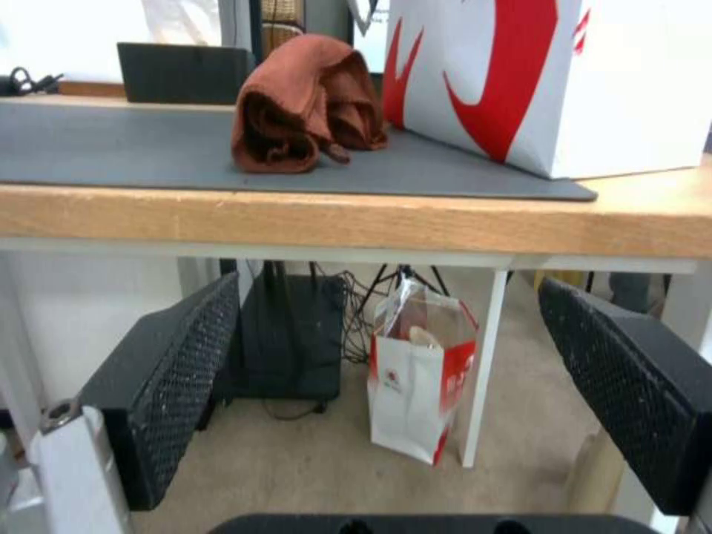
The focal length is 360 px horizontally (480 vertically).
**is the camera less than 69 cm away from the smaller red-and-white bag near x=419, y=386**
no

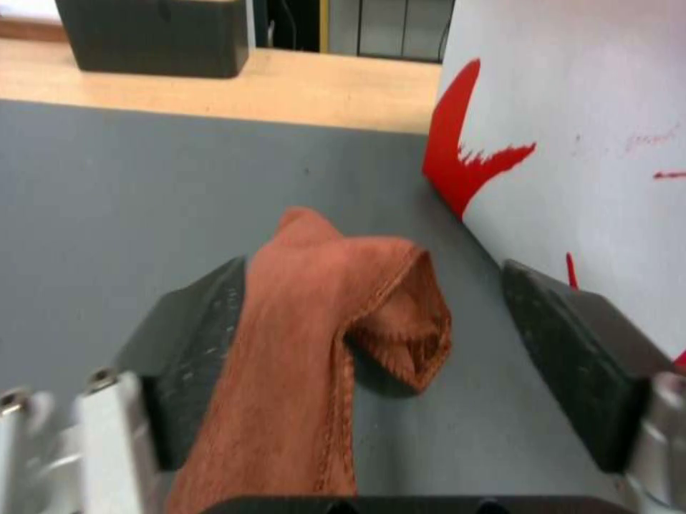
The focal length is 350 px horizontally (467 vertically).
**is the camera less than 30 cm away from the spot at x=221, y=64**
no

